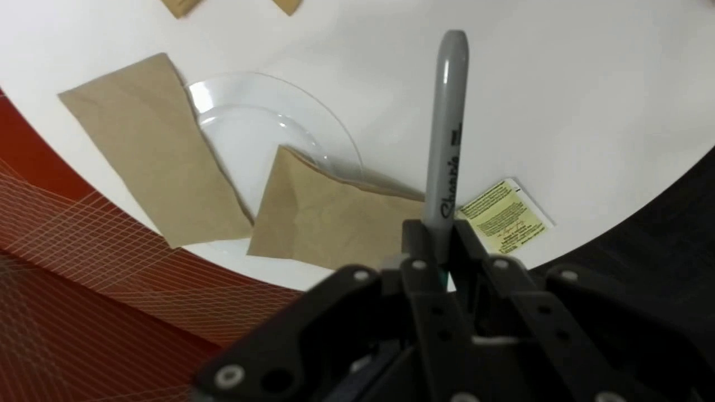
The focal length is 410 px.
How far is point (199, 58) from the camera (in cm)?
30.8
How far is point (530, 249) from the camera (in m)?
0.365
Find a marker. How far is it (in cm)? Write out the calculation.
Pixel: (449, 111)
Edges: (429, 145), (460, 147)
Size in pixels = sqrt((460 - 429)^2 + (147 - 145)^2) = 31 px
Physical size ≈ 1.1 cm
Depth = focal length * physical size / size in pixels = 410 * 1.1 / 31 = 14.5 cm
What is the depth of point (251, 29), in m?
0.292
